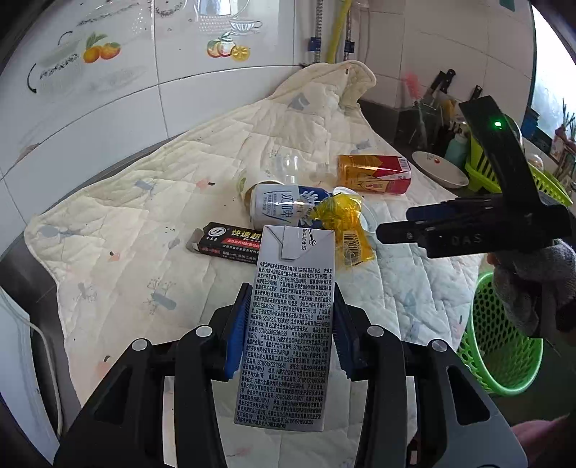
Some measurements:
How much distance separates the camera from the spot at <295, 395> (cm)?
~7.8 cm.
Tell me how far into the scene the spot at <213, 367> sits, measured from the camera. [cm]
~6.1 cm.
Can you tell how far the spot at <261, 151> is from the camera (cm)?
~42.0 cm.
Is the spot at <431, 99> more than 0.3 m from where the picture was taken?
Yes.
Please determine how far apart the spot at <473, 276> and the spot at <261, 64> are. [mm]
~579 mm.
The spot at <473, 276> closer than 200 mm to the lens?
No.
